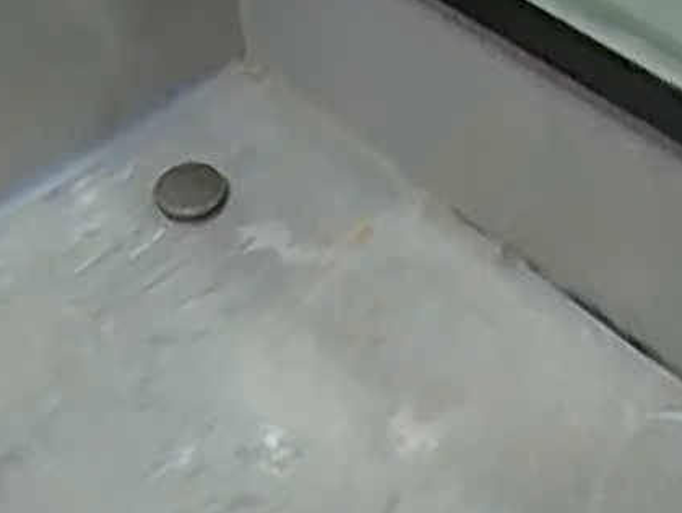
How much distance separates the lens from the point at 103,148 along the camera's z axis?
25.45 inches

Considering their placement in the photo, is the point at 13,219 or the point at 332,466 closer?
the point at 332,466

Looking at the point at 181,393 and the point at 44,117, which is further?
the point at 44,117

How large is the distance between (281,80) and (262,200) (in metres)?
0.084

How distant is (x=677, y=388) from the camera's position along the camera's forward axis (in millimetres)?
537

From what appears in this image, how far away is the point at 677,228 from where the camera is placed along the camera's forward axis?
54.4 cm

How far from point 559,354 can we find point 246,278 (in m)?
0.149

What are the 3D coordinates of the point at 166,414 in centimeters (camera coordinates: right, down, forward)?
(-7.6, 6.8, 54.7)

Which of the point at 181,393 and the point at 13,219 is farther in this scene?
the point at 13,219

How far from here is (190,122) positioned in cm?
65.6

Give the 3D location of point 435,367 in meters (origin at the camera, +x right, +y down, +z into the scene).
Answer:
(0.041, 0.048, 0.549)

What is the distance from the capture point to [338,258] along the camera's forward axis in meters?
0.594

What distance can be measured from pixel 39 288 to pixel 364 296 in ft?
0.506

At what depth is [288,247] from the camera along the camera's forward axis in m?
0.599

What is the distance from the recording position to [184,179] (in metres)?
0.629

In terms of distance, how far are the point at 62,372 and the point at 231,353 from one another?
76 mm

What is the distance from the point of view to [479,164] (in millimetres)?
607

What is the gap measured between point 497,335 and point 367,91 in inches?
6.01

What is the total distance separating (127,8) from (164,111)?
0.212ft

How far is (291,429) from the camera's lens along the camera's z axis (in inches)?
21.02

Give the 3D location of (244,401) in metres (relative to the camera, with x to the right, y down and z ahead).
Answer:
(-0.042, 0.062, 0.545)
